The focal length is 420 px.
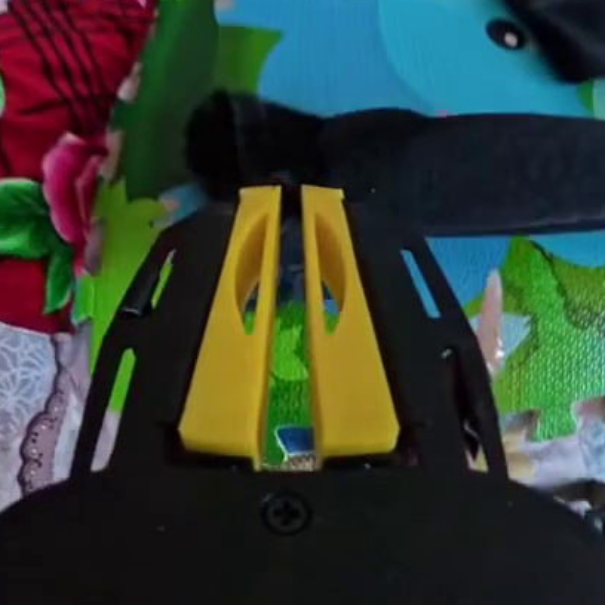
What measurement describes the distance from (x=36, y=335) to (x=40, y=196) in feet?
0.29

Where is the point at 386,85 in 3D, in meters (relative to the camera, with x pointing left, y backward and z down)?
(-0.081, -0.352, -0.201)

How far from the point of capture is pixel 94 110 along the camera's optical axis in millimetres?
269

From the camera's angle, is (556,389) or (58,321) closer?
(58,321)

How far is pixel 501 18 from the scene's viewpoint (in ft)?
1.21

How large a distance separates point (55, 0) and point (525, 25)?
489mm

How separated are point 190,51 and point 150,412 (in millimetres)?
389

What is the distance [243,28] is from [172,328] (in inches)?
15.38

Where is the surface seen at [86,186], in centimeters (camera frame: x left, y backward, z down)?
(15.5, -26.7, -7.6)

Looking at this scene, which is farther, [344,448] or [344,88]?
[344,88]

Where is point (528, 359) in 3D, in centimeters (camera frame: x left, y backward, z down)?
(-18.6, -32.5, 5.6)

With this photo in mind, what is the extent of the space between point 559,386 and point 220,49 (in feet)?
1.45

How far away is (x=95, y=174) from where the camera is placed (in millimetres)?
278

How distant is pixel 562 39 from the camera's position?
1.087 ft

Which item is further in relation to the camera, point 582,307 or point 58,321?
point 582,307

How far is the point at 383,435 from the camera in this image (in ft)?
0.23

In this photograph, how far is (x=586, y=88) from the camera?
35.4cm

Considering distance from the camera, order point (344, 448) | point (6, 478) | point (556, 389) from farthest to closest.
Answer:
point (556, 389) → point (6, 478) → point (344, 448)

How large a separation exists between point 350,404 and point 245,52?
1.254ft

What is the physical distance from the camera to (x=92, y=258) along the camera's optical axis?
0.31 m

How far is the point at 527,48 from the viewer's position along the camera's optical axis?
362 millimetres

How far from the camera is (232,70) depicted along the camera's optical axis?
0.35 meters

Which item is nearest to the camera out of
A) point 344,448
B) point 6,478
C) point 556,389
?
point 344,448
